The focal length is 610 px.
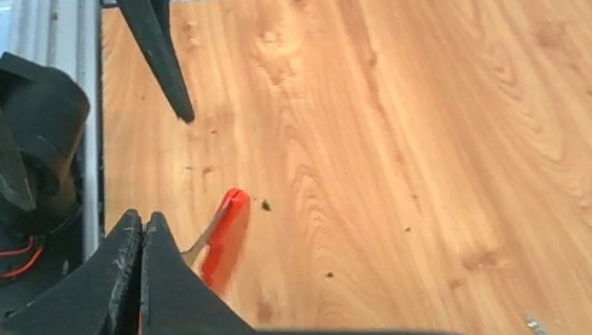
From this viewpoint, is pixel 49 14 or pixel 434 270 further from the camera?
pixel 49 14

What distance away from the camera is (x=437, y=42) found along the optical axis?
624mm

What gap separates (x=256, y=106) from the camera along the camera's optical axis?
1.837 ft

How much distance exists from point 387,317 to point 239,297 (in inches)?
4.16

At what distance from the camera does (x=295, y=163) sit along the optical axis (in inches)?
20.82

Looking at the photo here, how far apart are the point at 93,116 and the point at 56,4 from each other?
16.6 cm

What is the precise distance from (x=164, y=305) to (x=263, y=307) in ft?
1.24

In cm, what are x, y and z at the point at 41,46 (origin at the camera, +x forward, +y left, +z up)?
(57.4, 25.3, 12.1)

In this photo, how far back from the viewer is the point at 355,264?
0.48 meters

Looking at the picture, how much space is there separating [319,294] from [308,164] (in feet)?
0.38

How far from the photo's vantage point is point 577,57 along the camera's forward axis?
626 millimetres

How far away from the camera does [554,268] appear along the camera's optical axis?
49.9 centimetres

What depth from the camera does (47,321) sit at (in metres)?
0.08

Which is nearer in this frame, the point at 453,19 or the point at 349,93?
the point at 349,93

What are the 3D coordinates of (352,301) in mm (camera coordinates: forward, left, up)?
(466, -38, -97)

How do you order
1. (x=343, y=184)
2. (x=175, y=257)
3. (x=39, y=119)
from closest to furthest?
(x=175, y=257) < (x=39, y=119) < (x=343, y=184)

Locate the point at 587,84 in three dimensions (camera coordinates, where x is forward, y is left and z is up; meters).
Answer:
(0.609, -0.254, 0.075)

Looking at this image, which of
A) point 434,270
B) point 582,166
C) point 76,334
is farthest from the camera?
point 582,166

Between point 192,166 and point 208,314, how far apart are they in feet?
1.44

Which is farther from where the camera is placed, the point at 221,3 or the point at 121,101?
the point at 221,3

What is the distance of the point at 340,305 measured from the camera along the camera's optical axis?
1.519 ft

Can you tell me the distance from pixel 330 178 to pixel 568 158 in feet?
0.65

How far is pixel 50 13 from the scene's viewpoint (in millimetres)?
601
